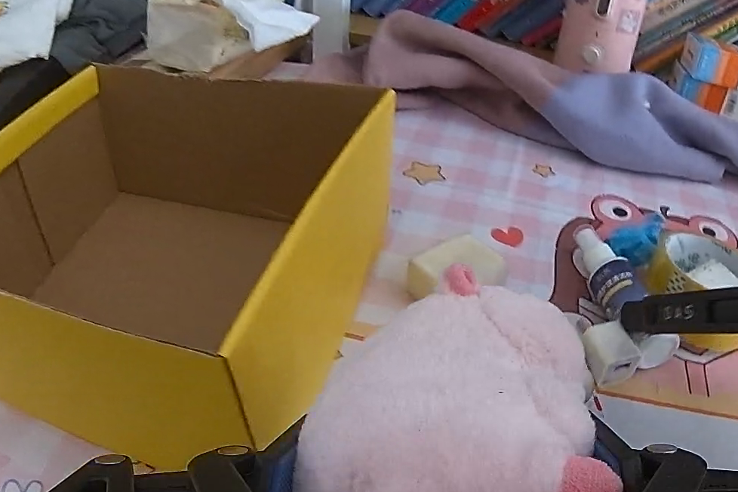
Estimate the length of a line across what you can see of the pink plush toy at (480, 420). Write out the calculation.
True size ≈ 5.9 cm
Opposite edges: (301, 433), (587, 413)
Size in the image = √((587 − 301)² + (433 − 413)²) = 287 px
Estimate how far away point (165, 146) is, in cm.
37.3
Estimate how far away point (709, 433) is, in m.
0.314
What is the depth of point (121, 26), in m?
0.581
